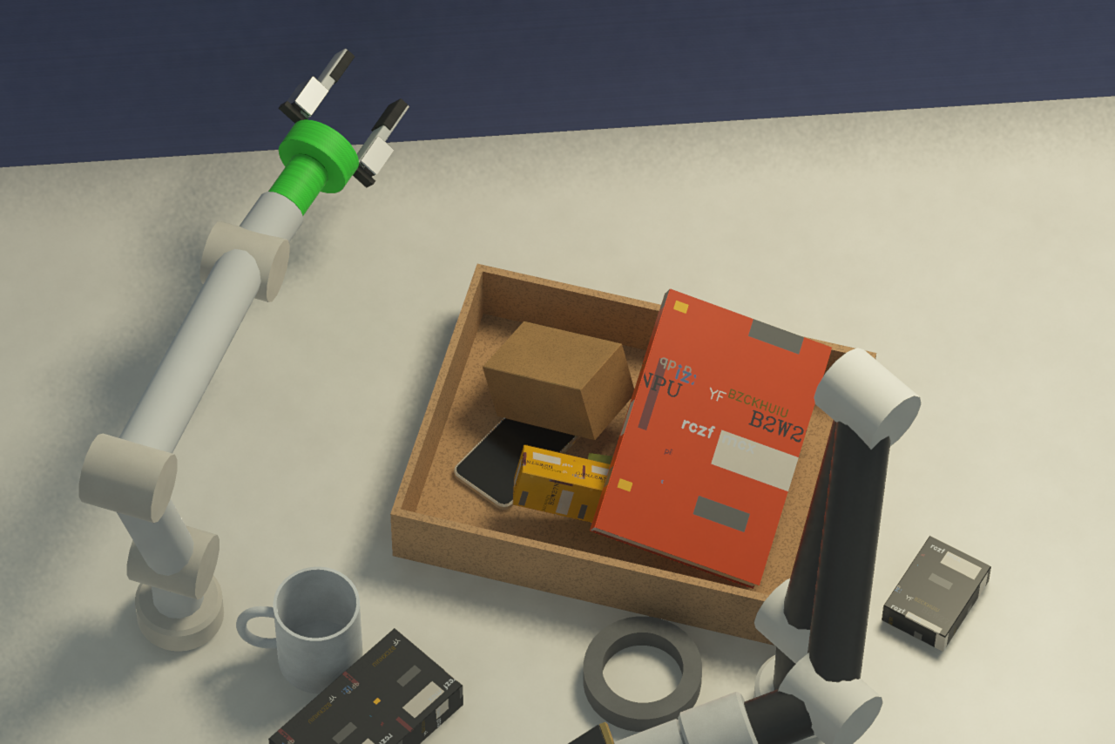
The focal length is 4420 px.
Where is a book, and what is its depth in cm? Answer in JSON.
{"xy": [711, 439], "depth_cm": 416.9}
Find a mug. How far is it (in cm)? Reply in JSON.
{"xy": [311, 627], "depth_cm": 417.0}
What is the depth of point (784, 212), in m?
4.45
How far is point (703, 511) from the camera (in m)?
4.15
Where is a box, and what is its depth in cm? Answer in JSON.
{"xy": [559, 380], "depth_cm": 420.8}
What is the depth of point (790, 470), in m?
4.18
